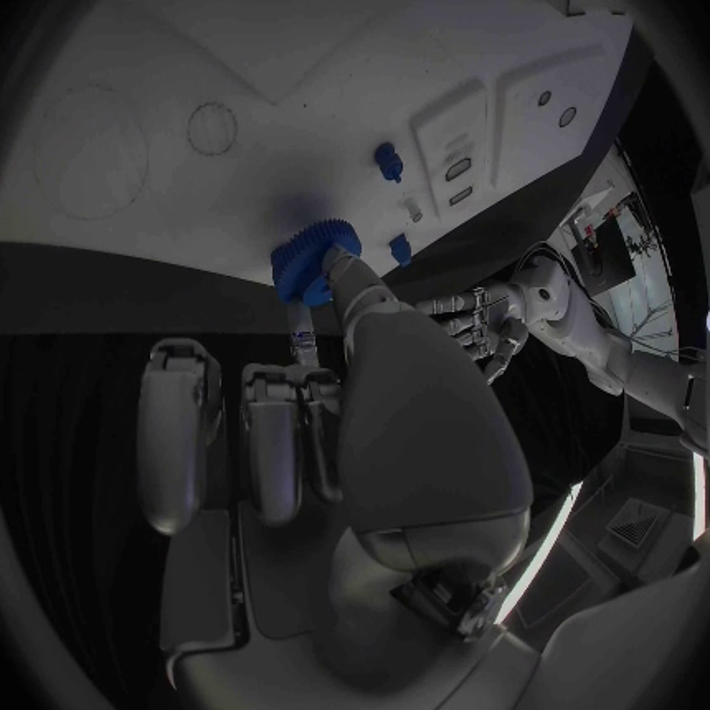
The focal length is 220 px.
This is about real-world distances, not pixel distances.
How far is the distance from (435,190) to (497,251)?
1.159 feet

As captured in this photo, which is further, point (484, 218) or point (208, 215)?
point (484, 218)

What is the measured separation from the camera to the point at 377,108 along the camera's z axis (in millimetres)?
89

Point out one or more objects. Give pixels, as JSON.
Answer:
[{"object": "board", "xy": [157, 147]}]

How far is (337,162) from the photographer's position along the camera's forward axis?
11.5cm

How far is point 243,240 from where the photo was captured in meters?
0.14

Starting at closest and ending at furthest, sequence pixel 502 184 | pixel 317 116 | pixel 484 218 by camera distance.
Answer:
pixel 317 116, pixel 502 184, pixel 484 218

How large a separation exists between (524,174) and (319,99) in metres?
0.23

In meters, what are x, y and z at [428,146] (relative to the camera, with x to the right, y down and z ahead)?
(0.049, -0.109, 0.115)

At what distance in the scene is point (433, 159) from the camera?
12.6 cm

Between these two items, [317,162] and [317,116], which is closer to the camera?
[317,116]

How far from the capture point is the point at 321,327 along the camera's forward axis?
425 mm

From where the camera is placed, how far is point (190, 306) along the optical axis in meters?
0.17

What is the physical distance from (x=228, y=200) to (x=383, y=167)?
0.10 metres

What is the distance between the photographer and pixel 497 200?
0.21m

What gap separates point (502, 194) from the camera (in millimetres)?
201

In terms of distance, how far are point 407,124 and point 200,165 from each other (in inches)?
4.64

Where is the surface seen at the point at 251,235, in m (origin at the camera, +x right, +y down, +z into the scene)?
(-0.073, -0.067, 0.137)
